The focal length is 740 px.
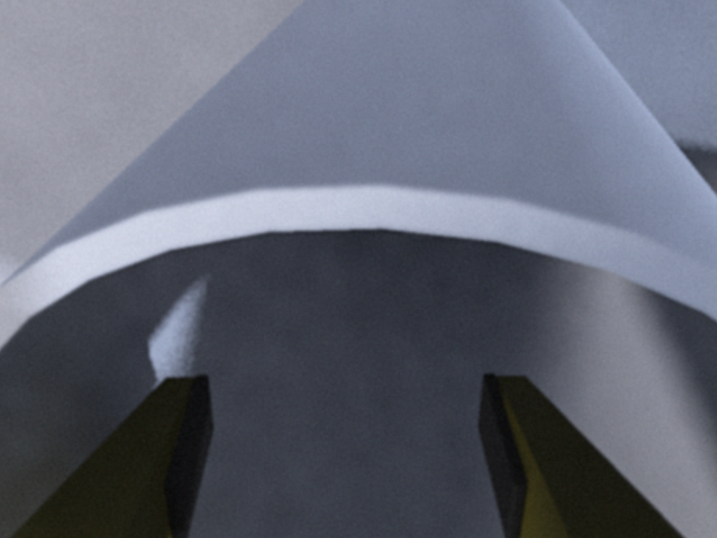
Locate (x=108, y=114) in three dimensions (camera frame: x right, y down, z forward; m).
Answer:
(-0.051, -0.031, 0.151)

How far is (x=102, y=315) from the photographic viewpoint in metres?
0.09

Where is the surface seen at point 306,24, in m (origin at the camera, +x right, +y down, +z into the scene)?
(-0.006, -0.029, 0.088)

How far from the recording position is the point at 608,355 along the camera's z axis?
0.369ft

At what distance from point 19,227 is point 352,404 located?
0.10 metres

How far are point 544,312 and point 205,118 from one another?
82 mm

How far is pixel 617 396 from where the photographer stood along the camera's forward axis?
108 mm

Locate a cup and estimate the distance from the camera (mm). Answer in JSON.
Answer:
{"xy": [410, 330], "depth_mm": 140}

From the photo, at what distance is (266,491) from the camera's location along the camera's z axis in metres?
0.11

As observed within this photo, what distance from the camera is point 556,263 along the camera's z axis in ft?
0.44

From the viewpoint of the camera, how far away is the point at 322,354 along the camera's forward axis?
0.13m

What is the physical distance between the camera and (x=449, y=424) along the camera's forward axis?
12.5 centimetres

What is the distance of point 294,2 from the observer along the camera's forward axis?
0.13 meters
